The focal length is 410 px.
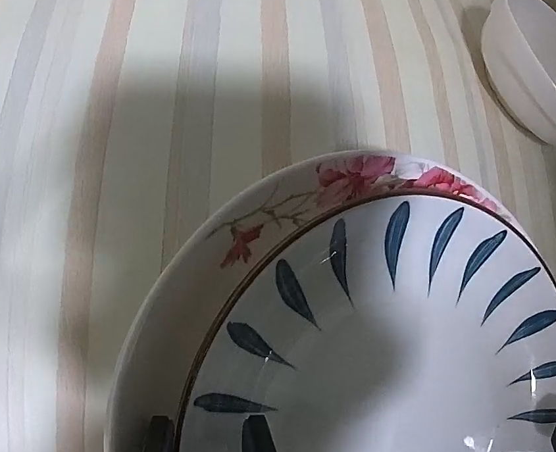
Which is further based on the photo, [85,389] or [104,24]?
[104,24]

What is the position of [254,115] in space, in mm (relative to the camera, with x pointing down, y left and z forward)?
(-52, 9, 184)

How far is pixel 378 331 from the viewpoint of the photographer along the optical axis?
149 millimetres

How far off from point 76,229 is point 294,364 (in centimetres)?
10.0

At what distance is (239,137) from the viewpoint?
17.9 cm

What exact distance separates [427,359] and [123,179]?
146mm

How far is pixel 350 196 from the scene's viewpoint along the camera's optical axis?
131 millimetres

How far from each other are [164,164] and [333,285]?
0.086 metres

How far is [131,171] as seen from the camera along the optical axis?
0.529 ft

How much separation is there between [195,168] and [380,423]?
0.130 m

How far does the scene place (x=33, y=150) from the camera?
0.495ft

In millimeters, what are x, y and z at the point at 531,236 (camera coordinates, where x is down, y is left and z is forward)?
(-4, -166, 227)

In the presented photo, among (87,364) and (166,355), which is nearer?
(166,355)

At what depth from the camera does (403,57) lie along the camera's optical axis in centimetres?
22.6

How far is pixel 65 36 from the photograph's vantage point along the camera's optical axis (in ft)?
0.554

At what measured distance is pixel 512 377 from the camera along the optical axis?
6.15 inches

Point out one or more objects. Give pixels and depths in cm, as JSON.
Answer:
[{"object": "desk", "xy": [4, 204], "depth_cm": 14.2}, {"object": "stacked plates", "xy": [386, 376], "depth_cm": 14.9}]

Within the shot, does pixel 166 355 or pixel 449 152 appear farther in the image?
pixel 449 152
